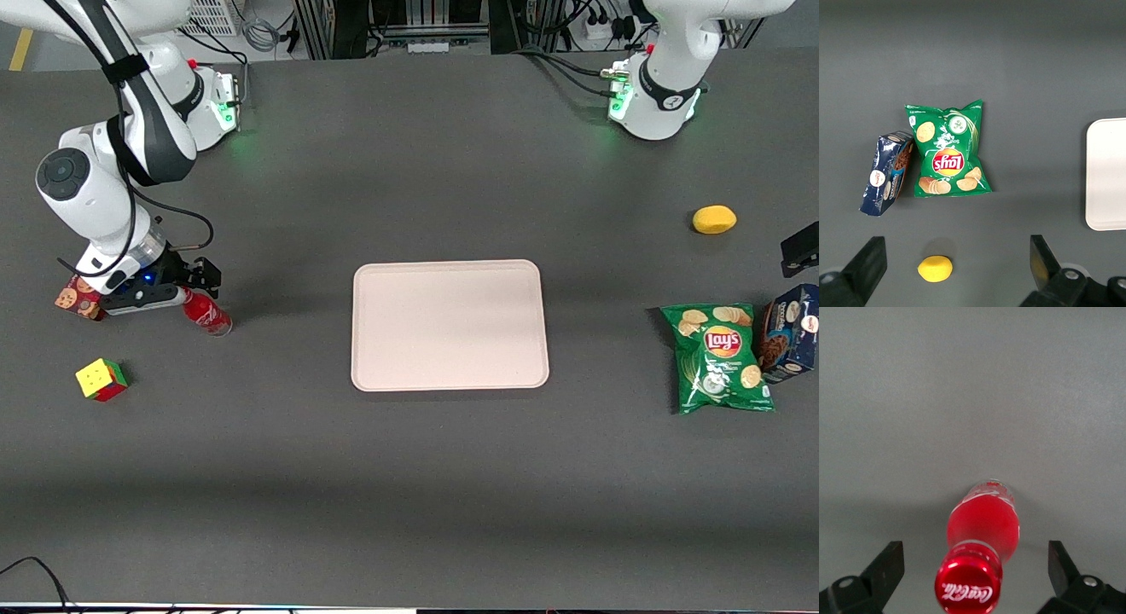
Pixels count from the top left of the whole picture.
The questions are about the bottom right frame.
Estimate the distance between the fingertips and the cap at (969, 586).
53 millimetres away.
